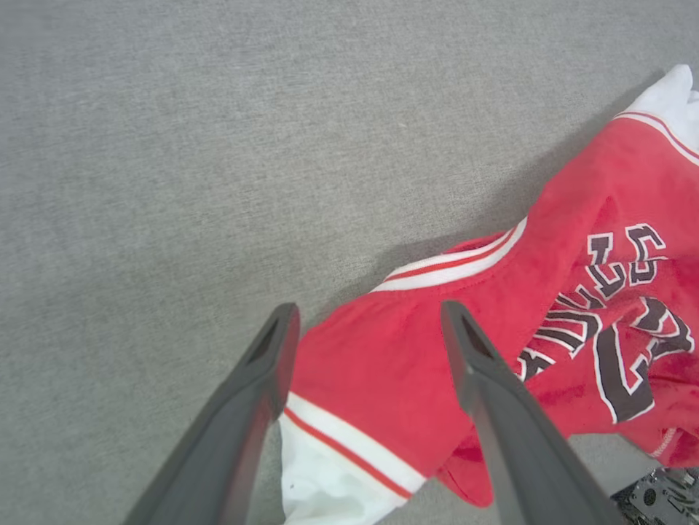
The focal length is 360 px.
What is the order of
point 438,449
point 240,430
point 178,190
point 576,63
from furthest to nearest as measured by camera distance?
point 576,63
point 178,190
point 438,449
point 240,430

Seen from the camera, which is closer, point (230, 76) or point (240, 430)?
point (240, 430)

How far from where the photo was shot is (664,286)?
226 mm

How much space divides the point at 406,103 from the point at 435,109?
2.0 cm

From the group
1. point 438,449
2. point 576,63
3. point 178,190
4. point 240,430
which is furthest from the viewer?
point 576,63

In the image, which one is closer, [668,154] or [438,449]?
[438,449]

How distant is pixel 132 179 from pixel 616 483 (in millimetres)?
369

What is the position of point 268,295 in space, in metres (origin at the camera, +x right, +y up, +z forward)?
(-0.045, -0.019, 0.201)

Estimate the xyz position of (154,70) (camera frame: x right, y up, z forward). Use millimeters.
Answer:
(-113, 112, 216)

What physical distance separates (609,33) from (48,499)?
1.627 feet

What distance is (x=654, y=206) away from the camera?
204mm

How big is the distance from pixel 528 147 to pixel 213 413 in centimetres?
25.5

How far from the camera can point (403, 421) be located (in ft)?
0.53

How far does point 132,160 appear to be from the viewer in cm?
20.3

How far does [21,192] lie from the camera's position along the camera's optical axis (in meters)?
0.19

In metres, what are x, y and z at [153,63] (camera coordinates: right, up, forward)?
(-0.114, 0.116, 0.217)

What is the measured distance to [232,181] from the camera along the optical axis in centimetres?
20.8

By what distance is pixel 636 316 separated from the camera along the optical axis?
19.4cm

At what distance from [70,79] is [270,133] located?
0.12 metres

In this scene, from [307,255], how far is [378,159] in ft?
0.25

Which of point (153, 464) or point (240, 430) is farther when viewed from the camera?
point (153, 464)

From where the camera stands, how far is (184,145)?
8.21 inches

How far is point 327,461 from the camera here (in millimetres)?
163
